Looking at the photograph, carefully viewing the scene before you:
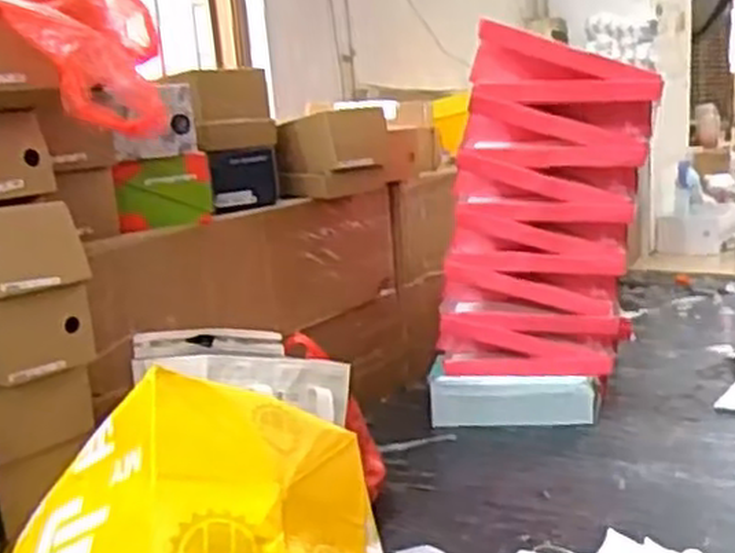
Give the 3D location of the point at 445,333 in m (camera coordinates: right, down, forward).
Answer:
(0.139, 0.101, 1.560)

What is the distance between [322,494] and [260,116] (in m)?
0.810

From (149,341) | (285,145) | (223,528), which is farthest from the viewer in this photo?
(285,145)

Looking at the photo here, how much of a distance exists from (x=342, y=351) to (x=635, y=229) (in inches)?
58.36

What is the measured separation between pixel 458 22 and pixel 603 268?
106.4 centimetres

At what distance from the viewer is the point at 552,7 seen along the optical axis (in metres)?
2.747

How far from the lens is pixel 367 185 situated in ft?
4.946

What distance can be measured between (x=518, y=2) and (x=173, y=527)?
2.370m

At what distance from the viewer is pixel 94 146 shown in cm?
114.1

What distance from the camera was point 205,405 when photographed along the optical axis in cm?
66.1

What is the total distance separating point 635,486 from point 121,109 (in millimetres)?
839

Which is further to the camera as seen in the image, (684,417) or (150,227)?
(684,417)

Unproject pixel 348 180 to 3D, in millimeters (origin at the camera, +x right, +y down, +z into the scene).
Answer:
(-29, -155, 1487)

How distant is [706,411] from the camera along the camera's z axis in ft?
4.789

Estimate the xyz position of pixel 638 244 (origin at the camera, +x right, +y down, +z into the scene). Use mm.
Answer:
(848, -101, 2737)

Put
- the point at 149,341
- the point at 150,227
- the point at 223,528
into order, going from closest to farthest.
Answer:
the point at 223,528 → the point at 149,341 → the point at 150,227

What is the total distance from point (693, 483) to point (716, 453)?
0.118m

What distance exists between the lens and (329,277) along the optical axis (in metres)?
1.548

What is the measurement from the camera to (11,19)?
0.929 meters

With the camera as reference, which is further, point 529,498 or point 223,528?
point 529,498

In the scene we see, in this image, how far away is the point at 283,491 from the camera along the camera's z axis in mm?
662

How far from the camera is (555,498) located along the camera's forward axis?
4.003 ft

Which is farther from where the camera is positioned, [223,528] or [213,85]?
[213,85]
